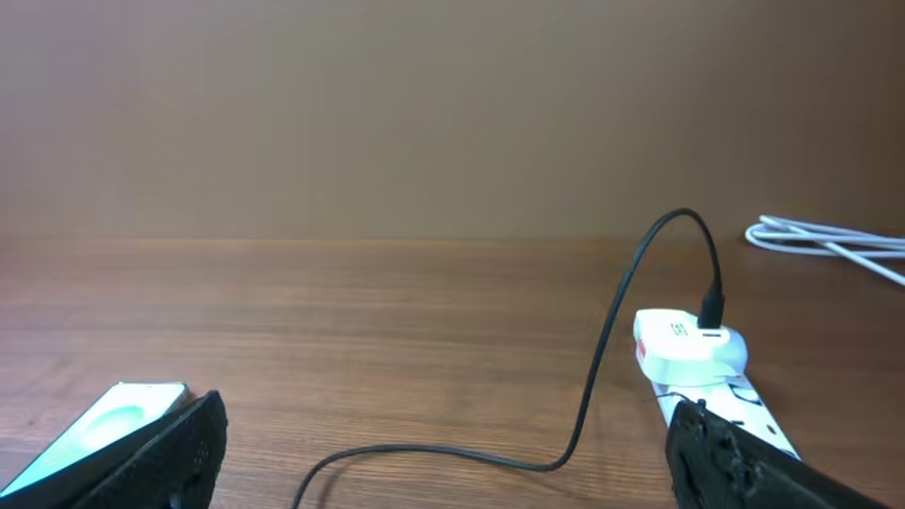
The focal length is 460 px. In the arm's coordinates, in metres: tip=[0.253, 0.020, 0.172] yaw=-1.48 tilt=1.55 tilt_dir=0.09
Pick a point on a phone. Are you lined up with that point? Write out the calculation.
Phone: pixel (122, 414)
Where the gripper would land, going straight down: below the image
Error right in the image ≈ -0.259 m
Error up in the image ≈ 0.188 m
Image right, in the arm's axes = (cos(yaw), sin(yaw)) = (cos(-1.48), sin(-1.48)) = (0.091, -0.996)
Image up, in the arm's axes = (-sin(yaw), cos(yaw)) = (0.996, 0.091)
Move = error right × image right + error up × image up = -0.259 × (0.091, -0.996) + 0.188 × (0.996, 0.091) = (0.164, 0.275) m
Goal = tip + move = (0.253, 0.020) + (0.164, 0.275) = (0.417, 0.295) m
Length of the move = √(0.164² + 0.275²) = 0.320 m
Lined up (within 0.02 m)? 0.320 ≥ 0.02, so no
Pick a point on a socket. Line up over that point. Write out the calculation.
Socket: pixel (690, 351)
Where the gripper would land, going straight down: below the image
Error right in the image ≈ 0.163 m
Error up in the image ≈ 0.190 m
Image right, in the arm's axes = (cos(yaw), sin(yaw)) = (cos(-1.48), sin(-1.48)) = (0.091, -0.996)
Image up, in the arm's axes = (-sin(yaw), cos(yaw)) = (0.996, 0.091)
Move = error right × image right + error up × image up = 0.163 × (0.091, -0.996) + 0.190 × (0.996, 0.091) = (0.204, -0.145) m
Goal = tip + move = (0.253, 0.020) + (0.204, -0.145) = (0.457, -0.125) m
Length of the move = √(0.204² + (-0.145)²) = 0.250 m
Already lined up (within 0.02 m)? 0.250 ≥ 0.02, so no
